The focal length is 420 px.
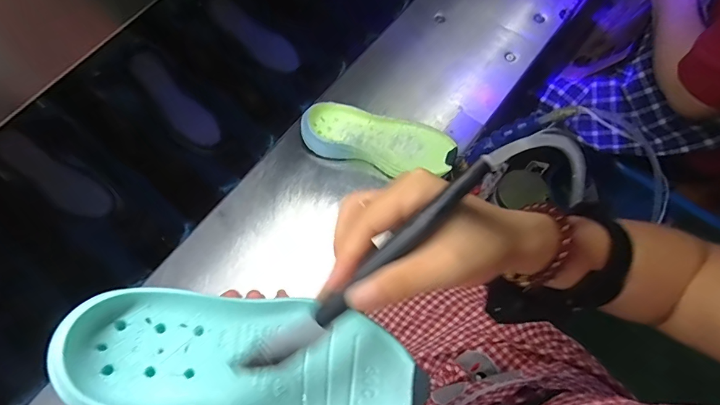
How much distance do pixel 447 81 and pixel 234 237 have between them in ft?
1.394

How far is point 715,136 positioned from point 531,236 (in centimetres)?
66.5

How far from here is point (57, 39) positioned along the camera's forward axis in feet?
2.040

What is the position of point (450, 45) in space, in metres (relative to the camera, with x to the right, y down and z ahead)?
(0.157, -0.273, 0.729)

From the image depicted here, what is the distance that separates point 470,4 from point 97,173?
0.697 metres

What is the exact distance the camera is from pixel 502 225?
0.232 meters

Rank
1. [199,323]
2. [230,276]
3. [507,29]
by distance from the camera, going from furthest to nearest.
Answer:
1. [507,29]
2. [230,276]
3. [199,323]

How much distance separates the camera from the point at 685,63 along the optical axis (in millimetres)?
593

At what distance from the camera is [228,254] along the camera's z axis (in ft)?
1.905

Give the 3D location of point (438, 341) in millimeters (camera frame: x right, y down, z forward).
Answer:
(98, 174, 524)

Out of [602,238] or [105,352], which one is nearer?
[105,352]

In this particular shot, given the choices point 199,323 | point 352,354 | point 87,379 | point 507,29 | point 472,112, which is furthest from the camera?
point 507,29

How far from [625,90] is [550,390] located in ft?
2.098

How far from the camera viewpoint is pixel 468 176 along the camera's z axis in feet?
0.684

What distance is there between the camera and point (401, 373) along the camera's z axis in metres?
0.277

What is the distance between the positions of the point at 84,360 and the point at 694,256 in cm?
39.2

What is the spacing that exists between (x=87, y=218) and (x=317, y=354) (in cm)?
52.6

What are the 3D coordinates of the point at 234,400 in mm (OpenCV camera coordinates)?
(-74, 117, 247)

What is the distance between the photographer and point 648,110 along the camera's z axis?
76.9 cm

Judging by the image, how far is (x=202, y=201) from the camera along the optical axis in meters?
0.845

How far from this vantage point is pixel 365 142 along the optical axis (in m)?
0.630

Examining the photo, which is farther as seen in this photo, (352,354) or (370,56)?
(370,56)
